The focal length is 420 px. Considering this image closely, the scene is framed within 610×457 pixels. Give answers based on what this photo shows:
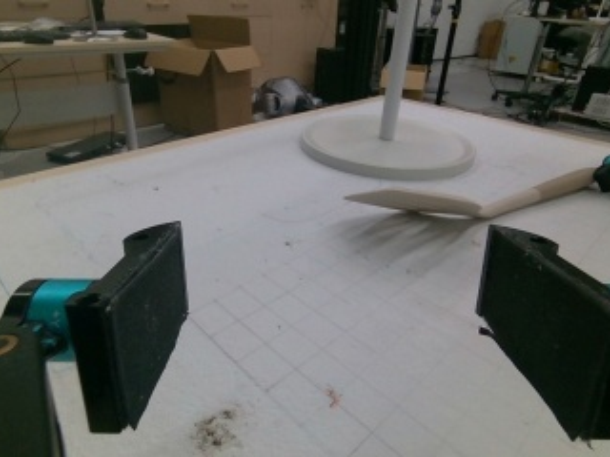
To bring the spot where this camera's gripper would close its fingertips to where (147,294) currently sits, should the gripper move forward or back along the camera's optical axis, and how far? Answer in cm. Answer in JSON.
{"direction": "back", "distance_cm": 3.5}

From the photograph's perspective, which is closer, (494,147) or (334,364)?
(334,364)

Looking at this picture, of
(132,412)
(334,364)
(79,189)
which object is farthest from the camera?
(79,189)

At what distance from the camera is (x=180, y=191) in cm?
38.5

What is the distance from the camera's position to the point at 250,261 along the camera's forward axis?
29.2cm

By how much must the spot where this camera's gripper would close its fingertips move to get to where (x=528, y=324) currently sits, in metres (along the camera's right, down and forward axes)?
(0.041, 0.013, -0.027)

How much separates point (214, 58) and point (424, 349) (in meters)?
2.24

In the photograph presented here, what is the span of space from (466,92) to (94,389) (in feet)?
14.17

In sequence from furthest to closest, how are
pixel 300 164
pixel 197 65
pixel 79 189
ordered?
pixel 197 65
pixel 300 164
pixel 79 189

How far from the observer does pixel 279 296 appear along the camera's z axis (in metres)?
0.26

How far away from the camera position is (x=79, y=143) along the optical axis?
2216 mm

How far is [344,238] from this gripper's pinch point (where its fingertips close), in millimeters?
211

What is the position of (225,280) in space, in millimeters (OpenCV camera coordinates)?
(-52, 34, 270)

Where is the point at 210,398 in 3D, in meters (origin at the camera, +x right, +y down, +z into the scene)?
(-0.044, 0.080, 0.192)

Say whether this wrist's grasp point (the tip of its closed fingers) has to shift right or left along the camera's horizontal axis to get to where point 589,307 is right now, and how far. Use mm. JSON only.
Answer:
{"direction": "right", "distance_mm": 42}

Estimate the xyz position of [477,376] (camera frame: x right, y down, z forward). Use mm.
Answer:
(87, 75, 212)

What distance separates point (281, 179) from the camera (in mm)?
418

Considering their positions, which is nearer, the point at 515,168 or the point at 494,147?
the point at 515,168

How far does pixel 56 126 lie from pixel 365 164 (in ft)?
7.68

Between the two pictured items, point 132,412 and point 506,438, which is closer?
point 132,412

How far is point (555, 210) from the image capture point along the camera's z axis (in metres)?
0.39

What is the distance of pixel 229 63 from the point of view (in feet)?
7.16

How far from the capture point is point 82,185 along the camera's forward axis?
0.39 metres

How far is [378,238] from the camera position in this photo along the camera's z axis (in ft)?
1.07

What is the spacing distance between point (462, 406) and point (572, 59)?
15.482 feet

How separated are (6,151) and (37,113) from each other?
0.65m

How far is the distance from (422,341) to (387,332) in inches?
0.75
